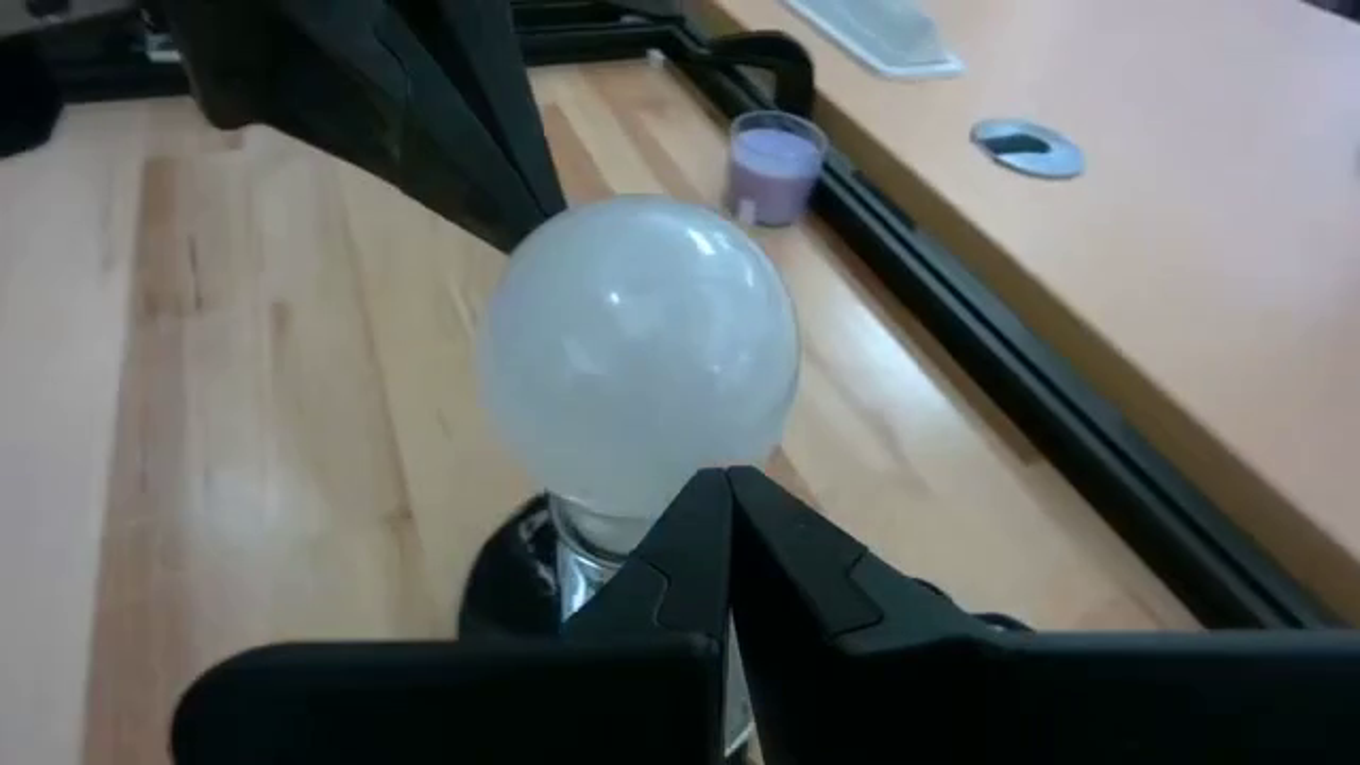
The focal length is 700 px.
Please tell me the depth of the small purple cup as seen from the camera. Round it. -> approx. 36 centimetres
Am I right that the small purple cup is wider than 8.3 centimetres? Write 1 for yes and 0 for no. -> 0
From this vantage point, how far off is the bulb? Round it. -> approx. 11 centimetres
